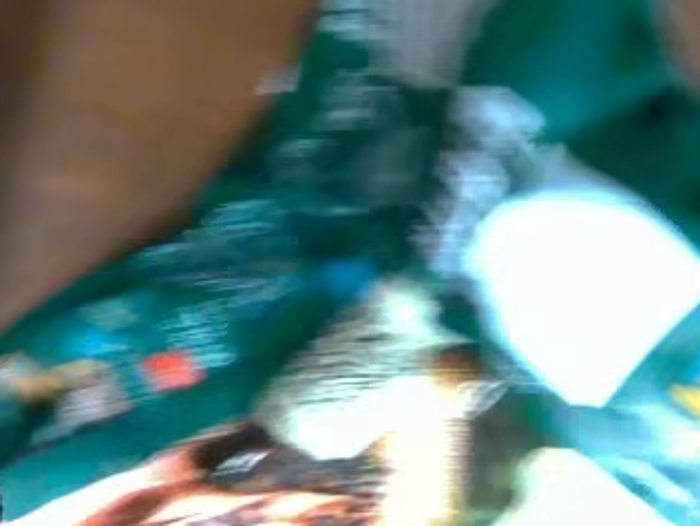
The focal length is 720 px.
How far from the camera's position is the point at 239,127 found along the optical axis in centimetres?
20.1

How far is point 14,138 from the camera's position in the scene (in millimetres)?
186

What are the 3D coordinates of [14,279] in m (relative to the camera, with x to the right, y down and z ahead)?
(-0.090, 0.004, 0.195)

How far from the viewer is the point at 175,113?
0.641 feet

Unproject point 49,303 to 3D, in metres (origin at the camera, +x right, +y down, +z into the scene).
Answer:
(-0.082, 0.011, 0.200)

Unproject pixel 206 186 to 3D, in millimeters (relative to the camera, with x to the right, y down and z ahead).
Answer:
(-40, -22, 203)

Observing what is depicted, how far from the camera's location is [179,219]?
204mm

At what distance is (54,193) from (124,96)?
32 millimetres

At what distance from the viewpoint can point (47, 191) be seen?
7.56 inches

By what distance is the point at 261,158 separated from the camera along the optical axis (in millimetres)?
199

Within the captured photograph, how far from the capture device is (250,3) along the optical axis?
193 mm

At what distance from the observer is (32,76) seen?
18.3cm

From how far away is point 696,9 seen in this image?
0.234m
